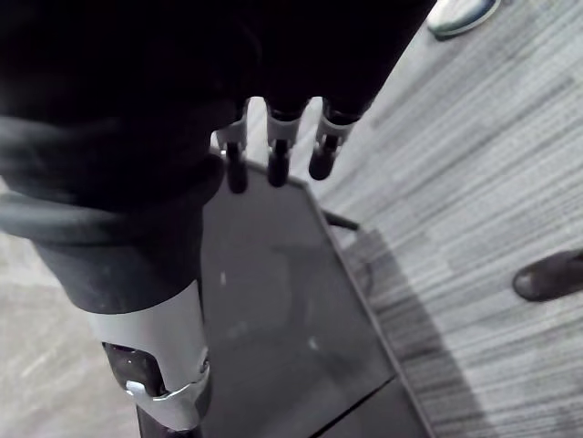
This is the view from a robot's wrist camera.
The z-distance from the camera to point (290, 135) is 5.5 inches.
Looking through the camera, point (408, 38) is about 2.7 inches away.
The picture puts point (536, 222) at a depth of 19.7 inches.
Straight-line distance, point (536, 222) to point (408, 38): 23.9 inches.
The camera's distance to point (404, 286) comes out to 25.4 inches.
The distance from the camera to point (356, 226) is 28.9 inches.
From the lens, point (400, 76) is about 26.7 inches away.
